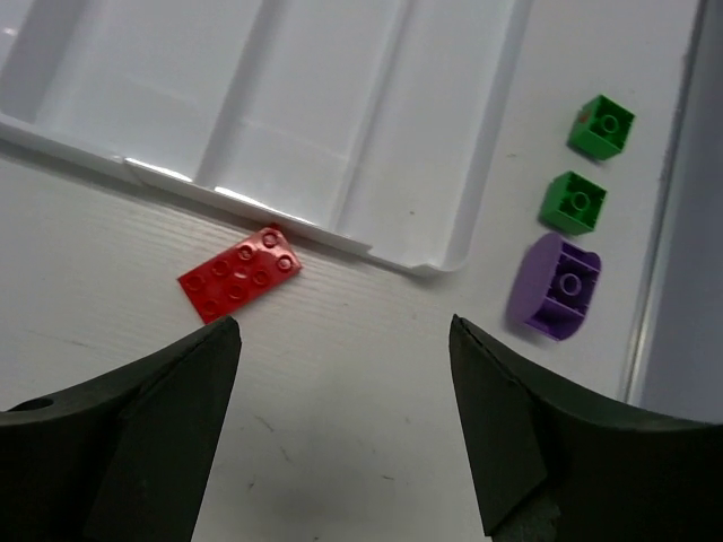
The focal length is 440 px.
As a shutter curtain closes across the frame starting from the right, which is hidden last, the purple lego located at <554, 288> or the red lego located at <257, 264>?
the red lego
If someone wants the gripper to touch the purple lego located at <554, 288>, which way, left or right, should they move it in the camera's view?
right
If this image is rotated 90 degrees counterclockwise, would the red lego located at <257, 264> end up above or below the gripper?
below
